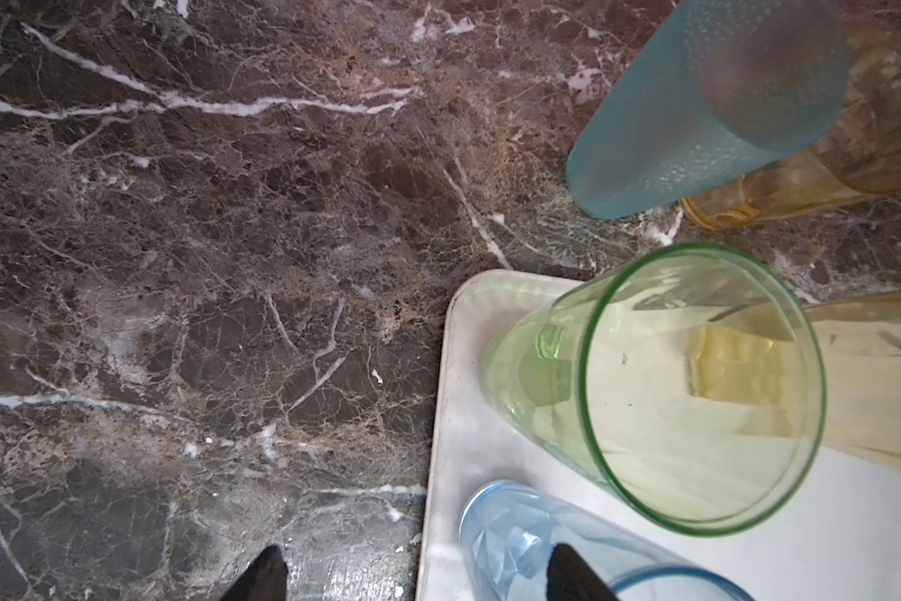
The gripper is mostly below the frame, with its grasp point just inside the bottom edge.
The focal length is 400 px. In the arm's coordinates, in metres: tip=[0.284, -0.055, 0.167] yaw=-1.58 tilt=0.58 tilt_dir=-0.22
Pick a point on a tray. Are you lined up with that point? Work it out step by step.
Tray: at (849, 564)
Spot straight below the gripper: (375, 451)
Gap right in the picture ≈ 0.333 m
Gap up in the picture ≈ -0.082 m
Picture right, in the arm's axes = (cos(yaw), sin(yaw)) = (cos(-1.58), sin(-1.58)) = (-0.009, -1.000)
Picture up, in the arm's axes = (-sin(yaw), cos(yaw)) = (1.000, -0.009)
Move = gap right × picture right + gap up × picture up = 0.333 × (-0.009, -1.000) + (-0.082) × (1.000, -0.009) = (-0.085, -0.332) m
New position = tip + move = (0.284, -0.055) + (-0.085, -0.332) = (0.199, -0.387) m
Distance to move = √((-0.085)² + (-0.332)²) = 0.343 m
Lined up (within 0.02 m)? 0.343 ≥ 0.02, so no
